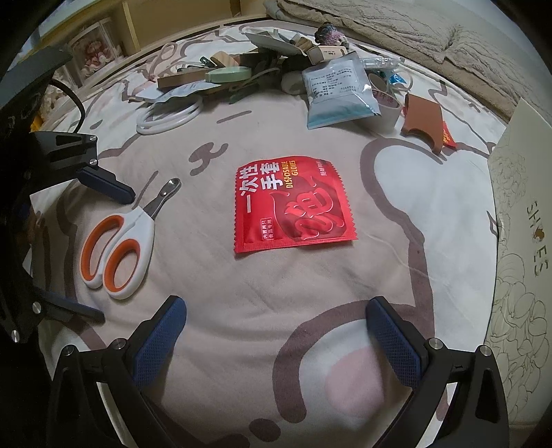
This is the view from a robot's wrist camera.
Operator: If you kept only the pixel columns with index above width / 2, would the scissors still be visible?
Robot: No
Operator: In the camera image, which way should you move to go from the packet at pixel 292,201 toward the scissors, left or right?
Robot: Left
